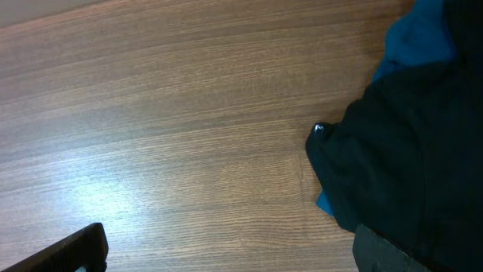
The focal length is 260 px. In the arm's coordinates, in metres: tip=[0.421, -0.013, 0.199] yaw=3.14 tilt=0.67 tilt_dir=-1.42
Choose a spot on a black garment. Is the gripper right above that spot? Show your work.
Black garment: at (401, 159)
Spot straight below the gripper: (258, 214)
Gap right in the picture ~ 0.150 m
Gap up in the picture ~ 0.056 m
Picture right, in the arm's axes = (cos(yaw), sin(yaw)) = (cos(3.14), sin(3.14)) = (-1.000, 0.002)
Picture up, in the arm's axes = (-sin(yaw), cos(yaw)) = (-0.002, -1.000)
Move = gap right * picture right + gap up * picture up = 0.150 * (-1.000, 0.002) + 0.056 * (-0.002, -1.000) = (-0.150, -0.056) m
Goal = tip + move = (0.421, -0.013) + (-0.150, -0.056) = (0.271, -0.069) m
Distance to move = sqrt((-0.150)**2 + (-0.056)**2) = 0.160 m
Lined up (within 0.02 m)? 0.160 >= 0.02, so no
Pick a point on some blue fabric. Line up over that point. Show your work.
Blue fabric: at (419, 43)
Spot straight below the gripper: (258, 214)
Gap right in the picture ~ 0.182 m
Gap up in the picture ~ 0.185 m
Picture right, in the arm's axes = (cos(yaw), sin(yaw)) = (cos(3.14), sin(3.14)) = (-1.000, 0.002)
Picture up, in the arm's axes = (-sin(yaw), cos(yaw)) = (-0.002, -1.000)
Move = gap right * picture right + gap up * picture up = 0.182 * (-1.000, 0.002) + 0.185 * (-0.002, -1.000) = (-0.182, -0.185) m
Goal = tip + move = (0.421, -0.013) + (-0.182, -0.185) = (0.239, -0.198) m
Distance to move = sqrt((-0.182)**2 + (-0.185)**2) = 0.260 m
Lined up to begin with (within 0.02 m)? 0.260 >= 0.02, so no
